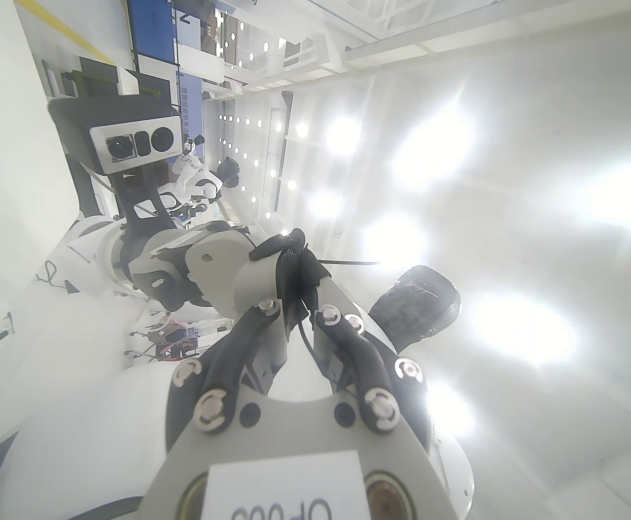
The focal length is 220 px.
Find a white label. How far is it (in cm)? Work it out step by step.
Location: (323, 486)
Edges: (207, 485), (364, 485)
Apparent size = 364 - 207 = 157 px
Physical size ≈ 3.6 cm
Depth = focal length · physical size / apparent size = 220 · 3.6 / 157 = 5.0 cm
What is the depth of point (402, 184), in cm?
354.8
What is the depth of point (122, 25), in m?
3.808
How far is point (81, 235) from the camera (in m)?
0.234
